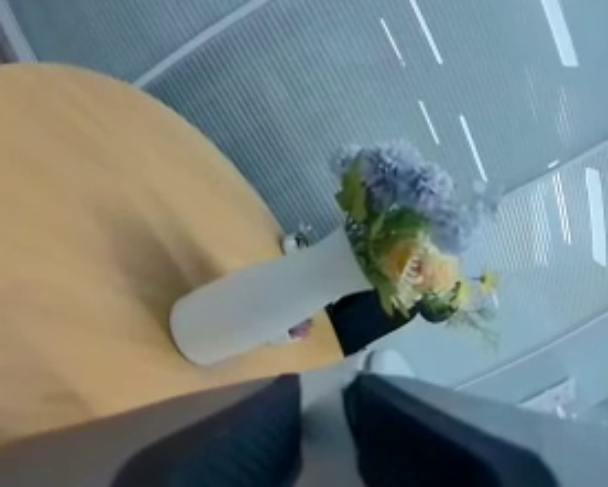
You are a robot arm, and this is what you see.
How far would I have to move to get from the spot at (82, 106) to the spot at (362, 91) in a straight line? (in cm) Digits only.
93.1
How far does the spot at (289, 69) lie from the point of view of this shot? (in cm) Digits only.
105.3
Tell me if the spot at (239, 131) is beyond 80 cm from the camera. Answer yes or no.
yes
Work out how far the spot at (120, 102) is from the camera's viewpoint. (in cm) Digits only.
46.3
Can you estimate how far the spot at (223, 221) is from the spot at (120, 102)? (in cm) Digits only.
28.2
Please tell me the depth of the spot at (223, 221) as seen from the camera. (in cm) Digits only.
63.9
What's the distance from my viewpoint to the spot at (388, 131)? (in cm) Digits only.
114.0
